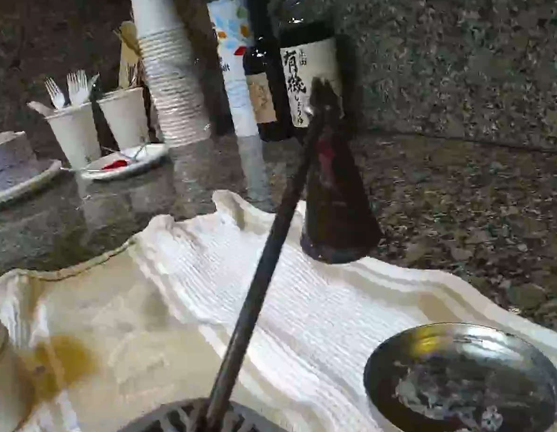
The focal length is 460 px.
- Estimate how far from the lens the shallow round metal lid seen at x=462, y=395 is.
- 19.5 centimetres
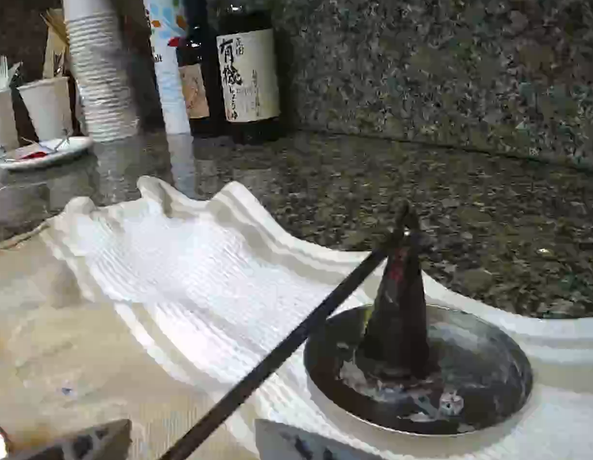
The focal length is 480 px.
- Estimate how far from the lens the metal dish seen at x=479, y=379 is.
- 17.8 centimetres
